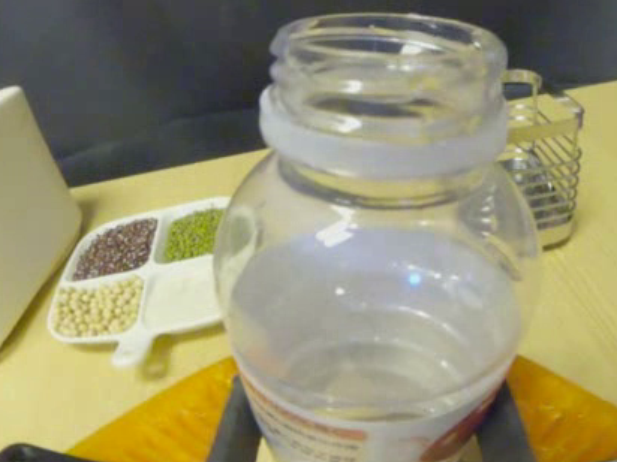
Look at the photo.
From the camera, how far is the surface at (x=33, y=259)? Give it in m. Digits only. 0.334
Can you tell how far the surface at (x=144, y=254) is from the camera? Give it in m. Digits only. 0.331
Which is the more distant of the surface at (x=208, y=12) and the surface at (x=211, y=216)? surface at (x=208, y=12)
